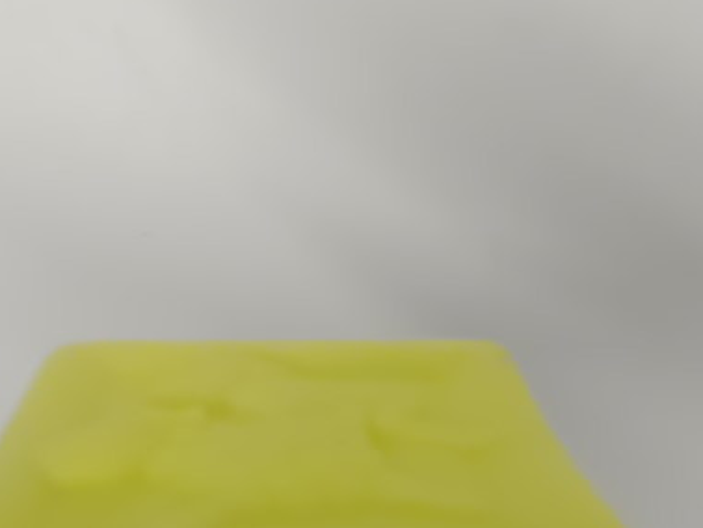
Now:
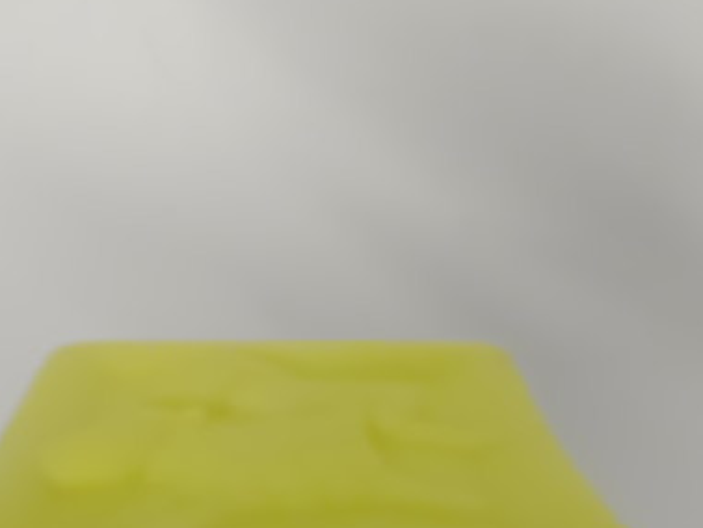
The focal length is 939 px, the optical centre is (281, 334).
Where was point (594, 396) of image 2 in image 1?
[644, 449]
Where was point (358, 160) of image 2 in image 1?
[370, 177]
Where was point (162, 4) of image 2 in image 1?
out of view
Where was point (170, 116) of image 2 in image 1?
[150, 125]
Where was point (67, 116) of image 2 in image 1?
[29, 125]
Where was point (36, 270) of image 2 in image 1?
out of view
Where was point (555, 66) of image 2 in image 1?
[603, 65]
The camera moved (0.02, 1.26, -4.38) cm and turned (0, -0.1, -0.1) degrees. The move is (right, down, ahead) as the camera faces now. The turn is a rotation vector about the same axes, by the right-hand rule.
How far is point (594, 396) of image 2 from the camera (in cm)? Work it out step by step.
Same point in image 1: (644, 449)
Lens distortion: small
With the camera's turn undone = (644, 449) rotated by (0, 0.1, 0.1) degrees = (646, 450)
Parallax in y = 450 - 396 = 54 px
Pixels from centre = 450 - 334 = 116 px
Depth = (focal length * move down - pixels from centre * move ahead) / parallax = (939 * 1.26 - 116 * (-4.38)) / 54 = (1183.14 - (-508.08)) / 54 = 1691.22 / 54 = 31.3 cm
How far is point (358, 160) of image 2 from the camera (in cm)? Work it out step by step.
Same point in image 1: (370, 177)
Lens distortion: small
With the camera's turn undone = (370, 177) rotated by (0, 0.1, 0.1) degrees = (372, 177)
Parallax in y = 177 - 160 = 17 px
Pixels from centre = 177 - 334 = -157 px
Depth = (focal length * move down - pixels from centre * move ahead) / parallax = (939 * 1.26 - (-157) * (-4.38)) / 17 = (1183.14 - 687.66) / 17 = 495.48 / 17 = 29.1 cm
